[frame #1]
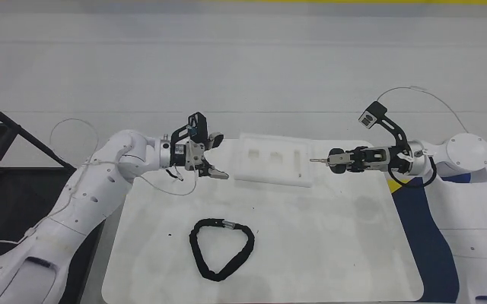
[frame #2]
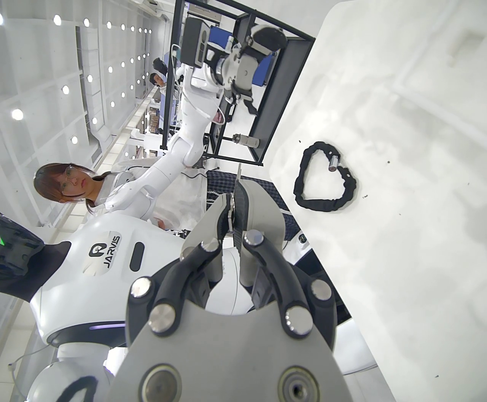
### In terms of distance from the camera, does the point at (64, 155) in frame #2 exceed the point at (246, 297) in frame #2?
Yes.

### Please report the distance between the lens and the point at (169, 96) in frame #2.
Around 961 millimeters.

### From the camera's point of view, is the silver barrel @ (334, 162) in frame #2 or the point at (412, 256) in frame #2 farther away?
The silver barrel @ (334, 162) in frame #2.

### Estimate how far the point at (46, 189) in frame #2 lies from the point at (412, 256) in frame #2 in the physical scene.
Around 1130 millimeters.

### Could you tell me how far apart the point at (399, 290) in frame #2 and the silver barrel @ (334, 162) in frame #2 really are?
Around 300 millimeters.

